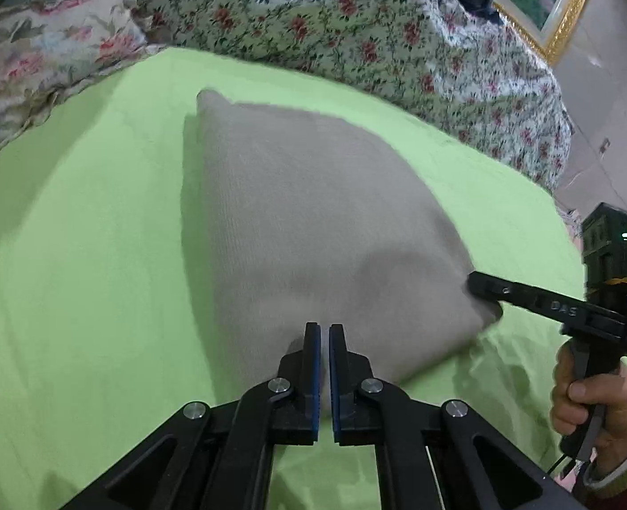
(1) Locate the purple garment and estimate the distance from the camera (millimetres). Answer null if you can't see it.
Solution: null
(2) What's the z-distance of the folded beige knit garment @ (309, 229) from the camera? Tell me briefly. Answer null if you can't see it.
Solution: I'd estimate 181 millimetres.
